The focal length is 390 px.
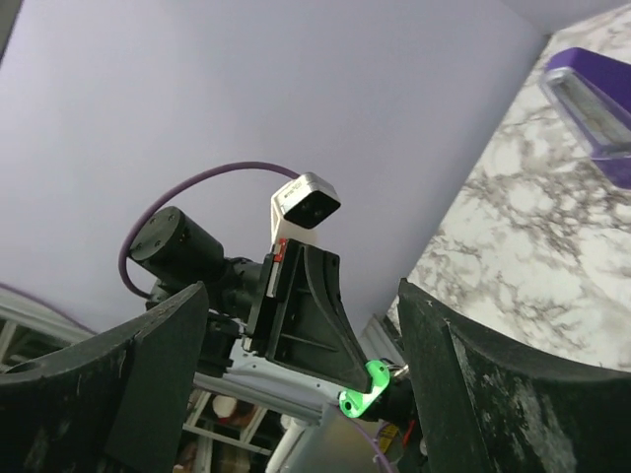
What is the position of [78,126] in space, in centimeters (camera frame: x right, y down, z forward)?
(-46.4, -21.7, 74.1)

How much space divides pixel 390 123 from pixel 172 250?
0.652m

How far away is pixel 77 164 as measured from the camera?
758 mm

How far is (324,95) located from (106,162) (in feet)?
1.512

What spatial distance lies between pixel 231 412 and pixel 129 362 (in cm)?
277.0

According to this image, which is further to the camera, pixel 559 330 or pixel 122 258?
pixel 559 330

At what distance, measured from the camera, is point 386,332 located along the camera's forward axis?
0.887m

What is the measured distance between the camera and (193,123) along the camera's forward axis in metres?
0.775

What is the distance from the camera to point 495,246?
0.682 metres

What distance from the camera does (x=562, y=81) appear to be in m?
0.421

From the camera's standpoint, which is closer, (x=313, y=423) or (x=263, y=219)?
(x=263, y=219)

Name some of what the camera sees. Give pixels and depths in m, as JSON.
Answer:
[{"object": "green tag", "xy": [377, 373], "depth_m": 0.278}]

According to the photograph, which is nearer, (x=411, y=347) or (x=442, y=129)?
(x=411, y=347)

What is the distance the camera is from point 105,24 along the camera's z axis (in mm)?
703

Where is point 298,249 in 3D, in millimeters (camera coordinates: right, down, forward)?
(-17, 9, 322)

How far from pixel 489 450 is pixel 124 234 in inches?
33.61

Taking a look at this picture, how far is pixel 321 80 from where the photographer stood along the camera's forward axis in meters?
0.797

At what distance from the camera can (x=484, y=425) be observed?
7.3 centimetres
